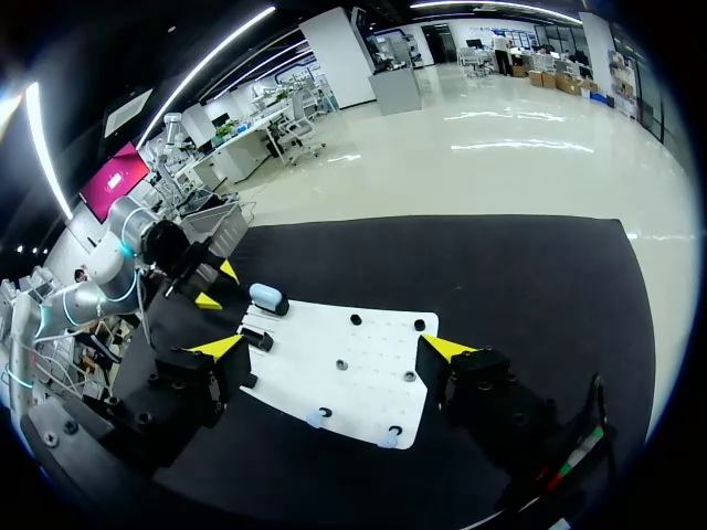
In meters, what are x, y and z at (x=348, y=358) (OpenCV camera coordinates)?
(0.010, 0.119, 0.260)

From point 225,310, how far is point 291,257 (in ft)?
0.538

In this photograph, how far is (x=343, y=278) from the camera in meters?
0.352

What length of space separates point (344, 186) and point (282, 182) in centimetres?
103.2

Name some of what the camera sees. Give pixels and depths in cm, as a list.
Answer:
- board [366,366]: 24.5 cm

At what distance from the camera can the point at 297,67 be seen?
4448mm

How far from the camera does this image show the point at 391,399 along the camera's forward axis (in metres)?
0.209

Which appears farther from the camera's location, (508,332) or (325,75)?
(325,75)

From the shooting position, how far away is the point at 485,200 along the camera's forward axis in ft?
4.356

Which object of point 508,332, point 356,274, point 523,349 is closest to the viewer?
point 523,349

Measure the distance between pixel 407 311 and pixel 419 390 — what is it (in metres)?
0.101

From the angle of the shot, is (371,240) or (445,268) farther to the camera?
(371,240)

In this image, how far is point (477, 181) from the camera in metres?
1.477

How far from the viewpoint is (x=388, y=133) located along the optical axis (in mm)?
2688

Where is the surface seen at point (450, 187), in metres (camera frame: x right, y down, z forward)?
(0.820, -0.530, 1.556)

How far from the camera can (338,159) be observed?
8.521 ft

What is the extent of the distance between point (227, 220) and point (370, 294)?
394mm

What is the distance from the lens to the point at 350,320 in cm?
29.3
